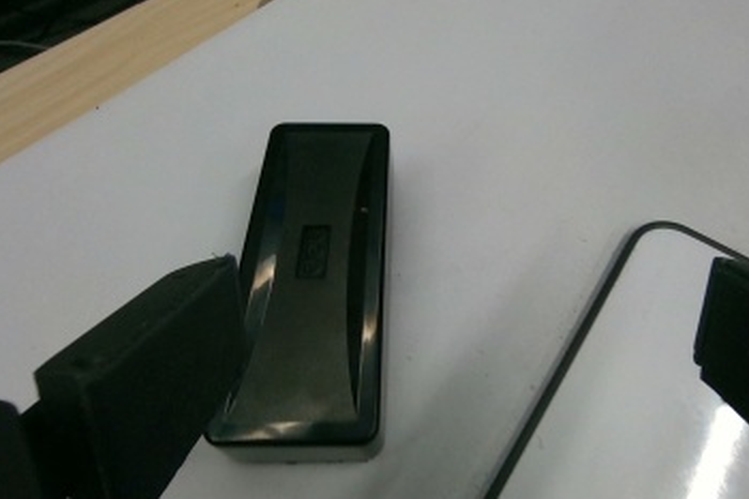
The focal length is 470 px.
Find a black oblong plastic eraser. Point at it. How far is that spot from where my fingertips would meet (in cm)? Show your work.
Where the fingertips would meet: at (470, 268), depth ≈ 11.2 cm
Black oblong plastic eraser: at (313, 296), depth ≈ 15.2 cm
Forward = object depth - fingertip depth = 15.2 - 11.2 = 4.0 cm
Right of the fingertips ≈ -4.7 cm
Down from the fingertips ≈ 1.1 cm
Straight-line distance = √(forward² + right² + down²) = √(4.0² + (-4.7)² + 1.1²) = 6.3 cm
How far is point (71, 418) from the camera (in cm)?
5.2
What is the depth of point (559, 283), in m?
0.19
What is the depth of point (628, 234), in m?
0.20
